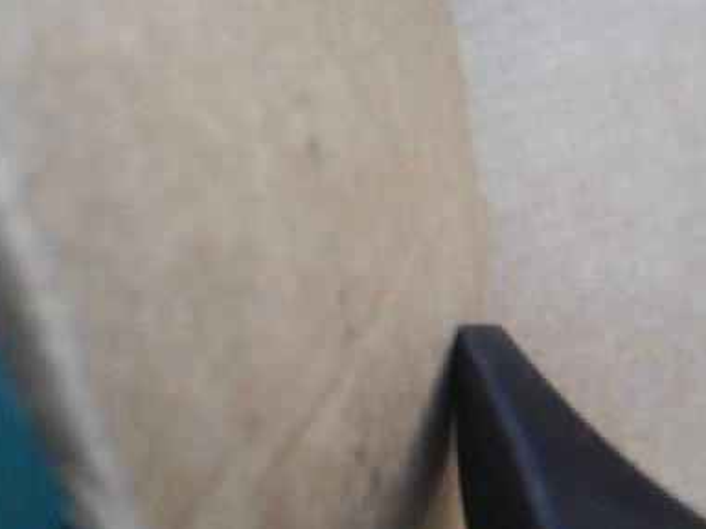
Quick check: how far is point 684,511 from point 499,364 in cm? 3.0 cm.
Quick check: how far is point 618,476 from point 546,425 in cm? 1.0 cm.
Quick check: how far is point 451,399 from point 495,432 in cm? 3.7 cm.
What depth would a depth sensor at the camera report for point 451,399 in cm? 13.2 cm.
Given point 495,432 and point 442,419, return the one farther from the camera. Point 442,419.
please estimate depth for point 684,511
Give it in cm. 7.8 cm.
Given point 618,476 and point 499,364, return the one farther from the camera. Point 499,364.
